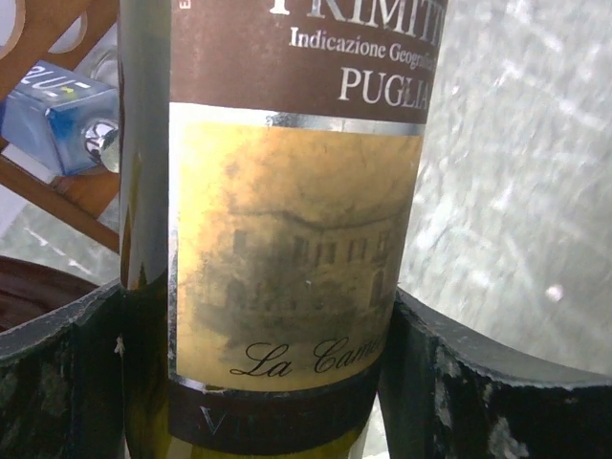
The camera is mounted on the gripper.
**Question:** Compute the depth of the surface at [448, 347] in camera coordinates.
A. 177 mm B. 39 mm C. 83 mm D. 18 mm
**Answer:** C

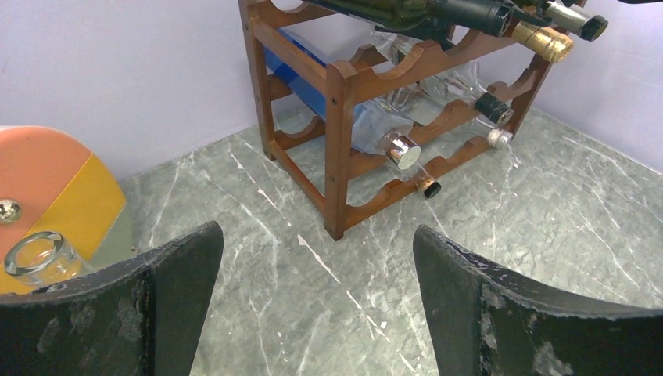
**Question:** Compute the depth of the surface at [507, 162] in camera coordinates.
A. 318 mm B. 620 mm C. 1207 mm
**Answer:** B

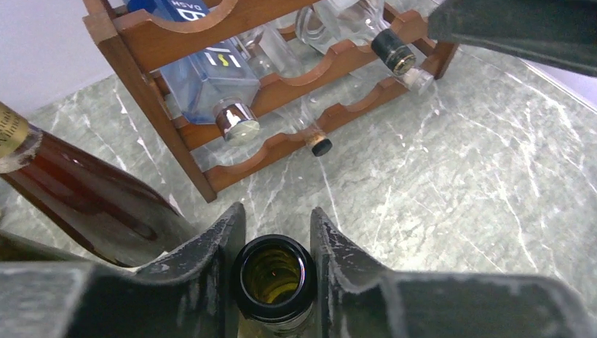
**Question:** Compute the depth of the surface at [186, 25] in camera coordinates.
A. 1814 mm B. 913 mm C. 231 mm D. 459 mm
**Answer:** C

